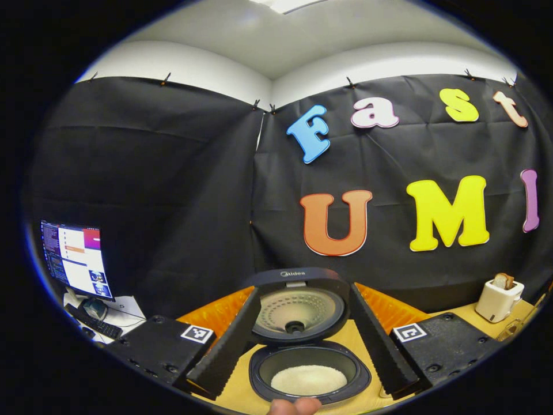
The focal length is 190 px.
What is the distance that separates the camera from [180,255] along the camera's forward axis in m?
0.726

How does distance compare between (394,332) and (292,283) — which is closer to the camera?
(394,332)

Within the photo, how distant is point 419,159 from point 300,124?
0.635 meters

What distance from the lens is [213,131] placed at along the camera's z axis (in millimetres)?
849

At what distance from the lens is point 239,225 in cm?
90.7

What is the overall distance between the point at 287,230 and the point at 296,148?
472mm

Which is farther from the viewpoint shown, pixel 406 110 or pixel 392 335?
pixel 406 110

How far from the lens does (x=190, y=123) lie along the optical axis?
0.752m

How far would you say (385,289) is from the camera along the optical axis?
1.735ft

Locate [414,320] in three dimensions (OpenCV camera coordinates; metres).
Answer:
(0.074, 0.075, 0.062)

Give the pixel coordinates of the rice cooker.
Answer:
[310, 375]

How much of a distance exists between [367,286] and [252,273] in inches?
21.84

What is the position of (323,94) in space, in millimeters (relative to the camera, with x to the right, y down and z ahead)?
(232, -730, 829)

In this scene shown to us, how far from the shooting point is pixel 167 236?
2.333 feet

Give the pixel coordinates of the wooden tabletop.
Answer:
(470,314)

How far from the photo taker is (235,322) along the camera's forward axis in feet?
0.291

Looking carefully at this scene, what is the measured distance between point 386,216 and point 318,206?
292mm

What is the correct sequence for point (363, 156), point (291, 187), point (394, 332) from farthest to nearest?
point (291, 187) → point (363, 156) → point (394, 332)

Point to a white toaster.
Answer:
(499,300)

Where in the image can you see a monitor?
(76, 259)

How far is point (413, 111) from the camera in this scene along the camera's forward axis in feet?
1.655
